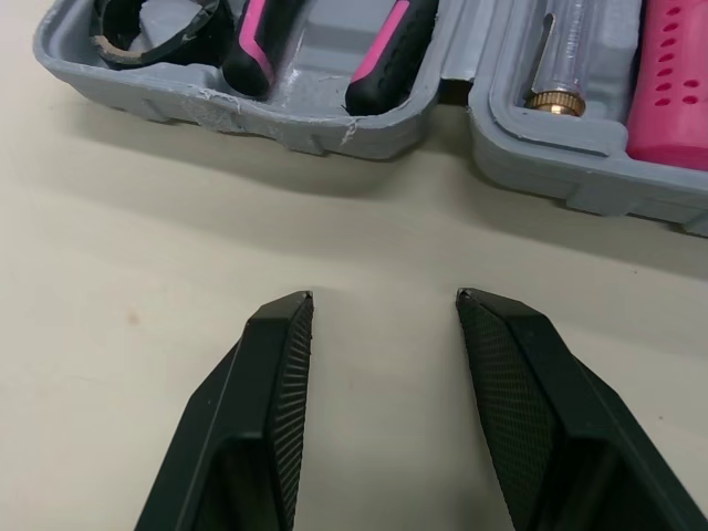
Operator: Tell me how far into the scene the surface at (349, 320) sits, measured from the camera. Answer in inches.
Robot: 4.1
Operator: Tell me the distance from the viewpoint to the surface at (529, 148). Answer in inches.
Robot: 3.6
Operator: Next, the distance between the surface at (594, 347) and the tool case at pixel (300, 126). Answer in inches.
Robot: 3.3
